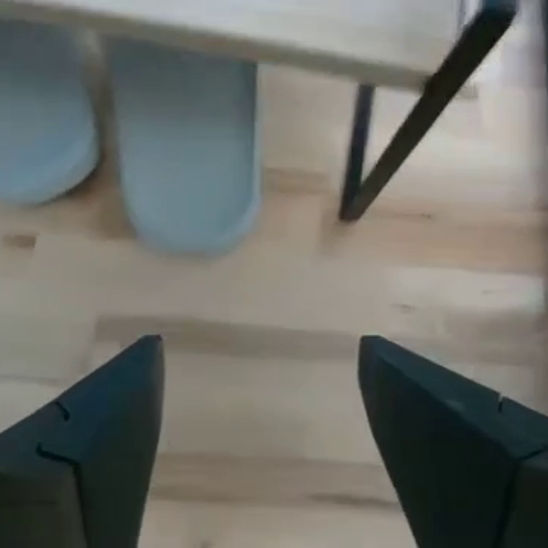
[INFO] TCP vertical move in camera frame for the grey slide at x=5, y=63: up
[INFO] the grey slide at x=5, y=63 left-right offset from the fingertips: 14 cm to the left
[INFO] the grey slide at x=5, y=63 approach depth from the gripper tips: 22 cm
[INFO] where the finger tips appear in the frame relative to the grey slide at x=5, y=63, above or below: below
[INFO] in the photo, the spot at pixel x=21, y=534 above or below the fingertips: below
